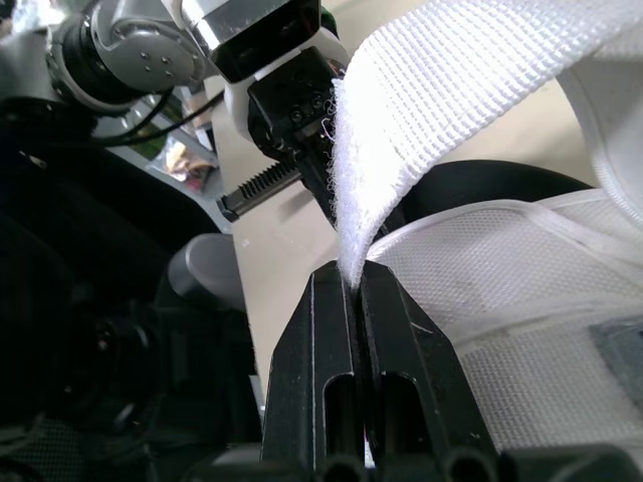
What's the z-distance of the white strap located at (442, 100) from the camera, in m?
That's 0.07 m.
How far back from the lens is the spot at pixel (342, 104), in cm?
9 cm from the camera.
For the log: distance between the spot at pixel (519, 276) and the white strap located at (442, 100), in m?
Around 0.07 m.
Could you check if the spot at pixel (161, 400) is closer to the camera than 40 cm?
Yes.
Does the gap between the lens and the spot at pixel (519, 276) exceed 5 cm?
Yes.
